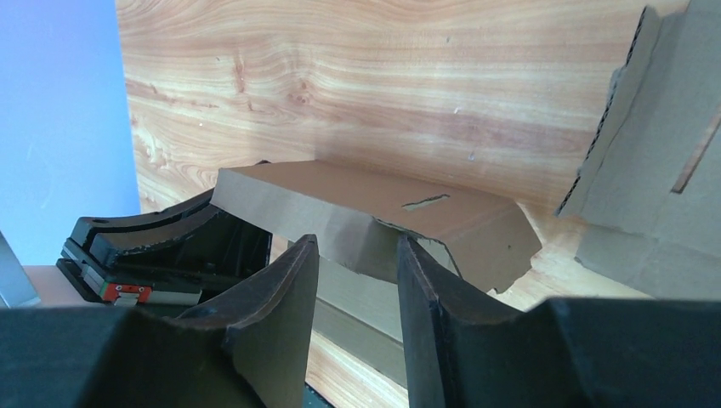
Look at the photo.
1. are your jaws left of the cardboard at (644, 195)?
Yes.
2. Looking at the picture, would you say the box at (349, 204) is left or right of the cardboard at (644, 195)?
left
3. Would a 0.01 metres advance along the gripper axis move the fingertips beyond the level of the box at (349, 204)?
No.
